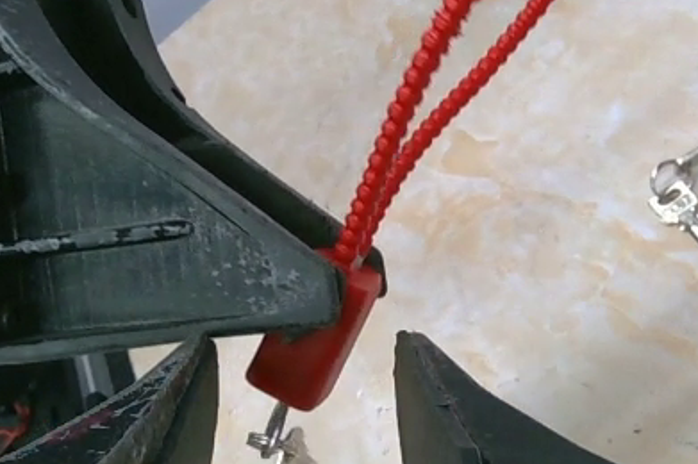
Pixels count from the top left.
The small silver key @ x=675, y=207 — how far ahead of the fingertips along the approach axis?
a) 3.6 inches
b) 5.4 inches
b
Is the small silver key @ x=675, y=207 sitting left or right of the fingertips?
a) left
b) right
b
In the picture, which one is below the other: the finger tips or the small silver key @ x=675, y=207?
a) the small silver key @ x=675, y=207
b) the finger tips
b
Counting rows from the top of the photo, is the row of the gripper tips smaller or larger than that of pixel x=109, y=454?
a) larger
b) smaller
b
